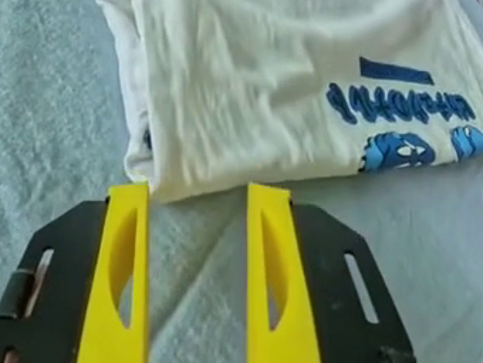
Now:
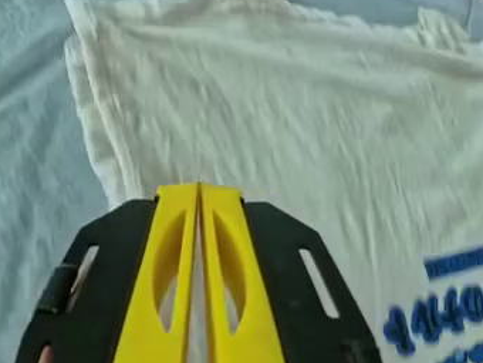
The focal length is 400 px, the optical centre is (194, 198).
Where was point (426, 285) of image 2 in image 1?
[359, 77]
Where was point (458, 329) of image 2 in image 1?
[390, 119]
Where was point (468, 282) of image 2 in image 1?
[392, 88]
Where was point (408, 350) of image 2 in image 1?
[351, 120]
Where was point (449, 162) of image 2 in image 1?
[371, 6]
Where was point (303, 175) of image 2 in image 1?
out of view
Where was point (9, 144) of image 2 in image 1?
out of view
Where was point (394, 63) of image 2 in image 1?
out of view
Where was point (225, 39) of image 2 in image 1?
out of view
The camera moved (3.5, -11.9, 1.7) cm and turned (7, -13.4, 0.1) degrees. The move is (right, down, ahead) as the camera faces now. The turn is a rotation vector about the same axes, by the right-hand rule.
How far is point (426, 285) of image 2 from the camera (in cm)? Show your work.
In image 1: (359, 77)
Lens distortion: too large to triangulate
Estimated depth ≈ 24.8 cm
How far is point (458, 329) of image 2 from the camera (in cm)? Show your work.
In image 1: (390, 119)
Lens distortion: too large to triangulate
Estimated depth ≈ 23.9 cm
